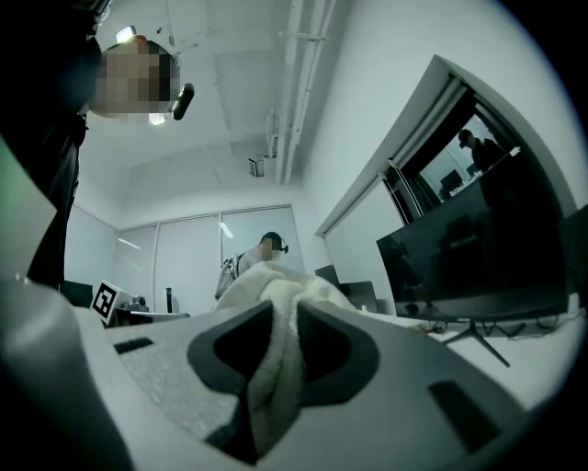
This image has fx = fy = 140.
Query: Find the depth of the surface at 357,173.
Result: 952 mm
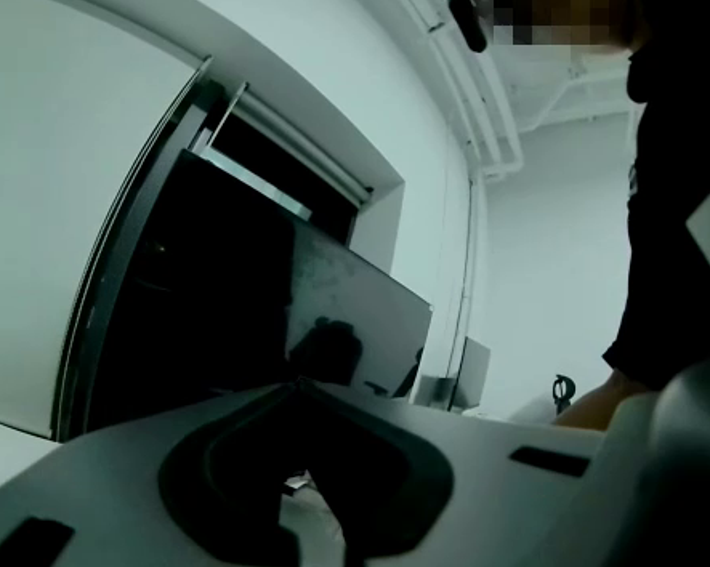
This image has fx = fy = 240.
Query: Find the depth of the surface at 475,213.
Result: 1917 mm
